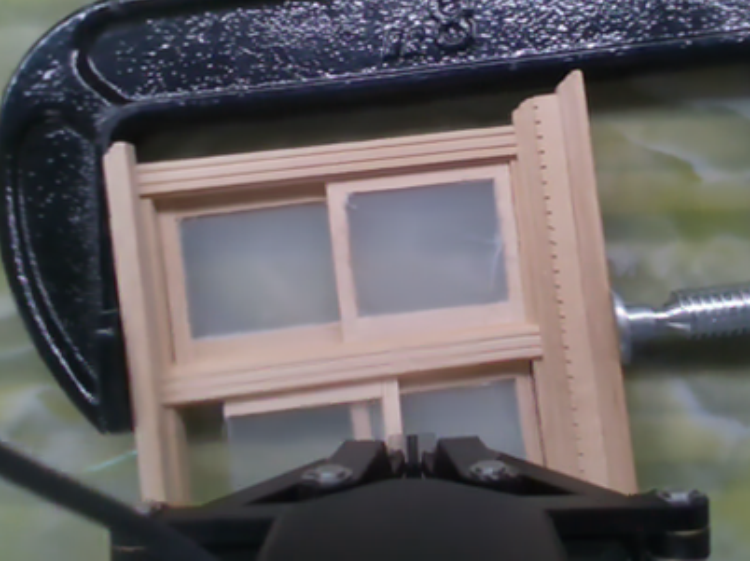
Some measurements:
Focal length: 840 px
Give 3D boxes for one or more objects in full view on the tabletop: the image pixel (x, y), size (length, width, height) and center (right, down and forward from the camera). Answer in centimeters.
wooden miniature window frame: [556, 334], [14.3, 11.6, 3.3], [-0.1, 0.8, 26.3] cm

